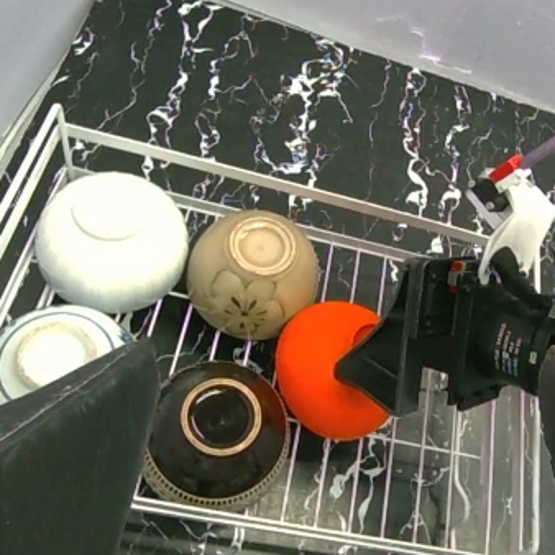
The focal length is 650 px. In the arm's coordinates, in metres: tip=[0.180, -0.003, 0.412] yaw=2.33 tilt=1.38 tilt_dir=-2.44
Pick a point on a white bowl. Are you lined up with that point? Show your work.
White bowl: pixel (112, 233)
Spot straight below the gripper: (205, 539)
Error right in the image ≈ -0.098 m
Error up in the image ≈ 0.192 m
Image right, in the arm's axes = (cos(yaw), sin(yaw)) = (cos(2.33), sin(2.33)) = (-0.688, 0.725)
Image up, in the arm's axes = (-sin(yaw), cos(yaw)) = (-0.725, -0.688)
Move = error right * image right + error up * image up = -0.098 * (-0.688, 0.725) + 0.192 * (-0.725, -0.688) = (-0.072, -0.203) m
Target = tip + move = (0.180, -0.003) + (-0.072, -0.203) = (0.108, -0.206) m
Length of the move = sqrt((-0.072)^2 + (-0.203)^2) = 0.215 m
Lined up (within 0.02 m)? 0.215 >= 0.02, so no
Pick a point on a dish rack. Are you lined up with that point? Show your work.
Dish rack: pixel (440, 485)
Spot straight below the gripper: (205, 539)
Error right in the image ≈ 0.195 m
Error up in the image ≈ 0.052 m
Image right, in the arm's axes = (cos(yaw), sin(yaw)) = (cos(2.33), sin(2.33)) = (-0.688, 0.725)
Image up, in the arm's axes = (-sin(yaw), cos(yaw)) = (-0.725, -0.688)
Move = error right * image right + error up * image up = 0.195 * (-0.688, 0.725) + 0.052 * (-0.725, -0.688) = (-0.172, 0.106) m
Target = tip + move = (0.180, -0.003) + (-0.172, 0.106) = (0.008, 0.103) m
Length of the move = sqrt((-0.172)^2 + 0.106^2) = 0.202 m
Lined up (within 0.02 m)? 0.202 >= 0.02, so no
